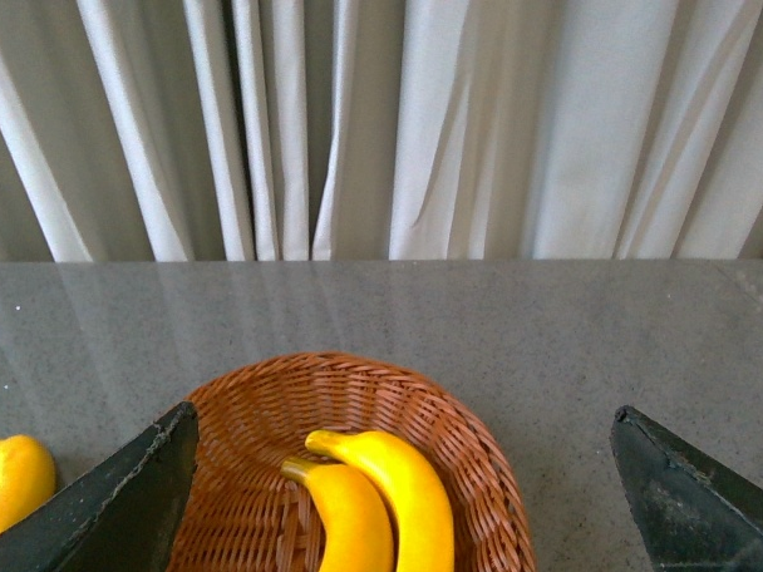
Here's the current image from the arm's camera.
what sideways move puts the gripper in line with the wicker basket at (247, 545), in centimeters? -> Probably 8.2 cm left.
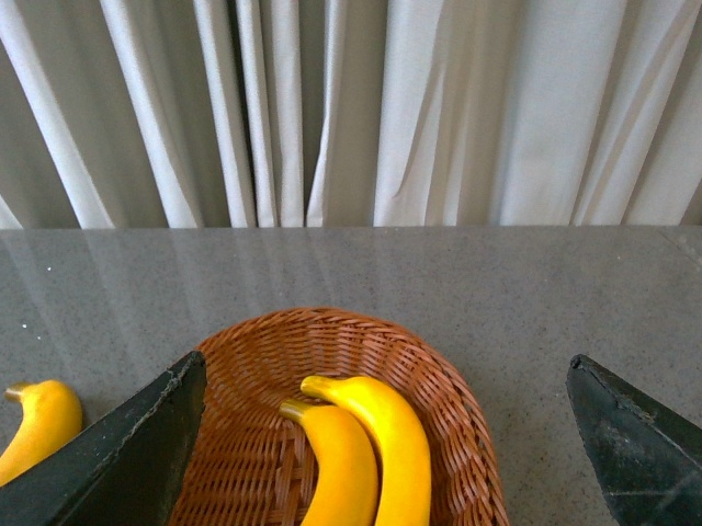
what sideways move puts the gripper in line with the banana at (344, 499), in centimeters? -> Probably 1.2 cm left.
